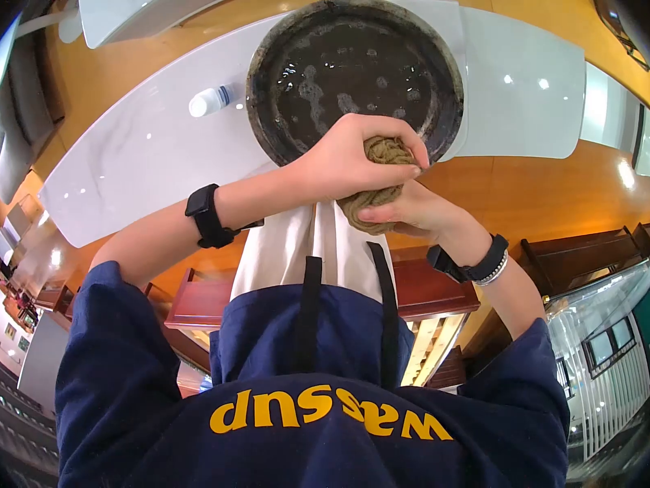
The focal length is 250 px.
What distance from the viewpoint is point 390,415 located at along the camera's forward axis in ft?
0.536

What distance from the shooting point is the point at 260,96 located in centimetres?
38.3

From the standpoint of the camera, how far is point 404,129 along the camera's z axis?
187 mm

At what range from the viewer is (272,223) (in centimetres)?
59.0

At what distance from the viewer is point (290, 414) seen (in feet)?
0.490

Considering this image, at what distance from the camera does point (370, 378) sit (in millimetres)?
344

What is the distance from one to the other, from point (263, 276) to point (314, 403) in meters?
0.356

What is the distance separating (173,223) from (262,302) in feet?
0.820

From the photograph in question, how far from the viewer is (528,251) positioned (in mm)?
1290

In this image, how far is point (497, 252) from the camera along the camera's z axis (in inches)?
9.41

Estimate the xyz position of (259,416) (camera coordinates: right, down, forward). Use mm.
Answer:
(-46, 123, 143)

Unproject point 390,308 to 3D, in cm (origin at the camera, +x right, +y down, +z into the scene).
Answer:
(11.9, 11.7, 43.5)

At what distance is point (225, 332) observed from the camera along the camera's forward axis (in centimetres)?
39.7

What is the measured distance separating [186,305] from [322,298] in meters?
1.344

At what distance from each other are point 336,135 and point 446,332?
1.468 metres

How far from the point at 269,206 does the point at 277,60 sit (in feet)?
1.095

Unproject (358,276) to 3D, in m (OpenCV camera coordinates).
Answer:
(0.063, 0.061, 0.465)

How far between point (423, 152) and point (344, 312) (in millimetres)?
295
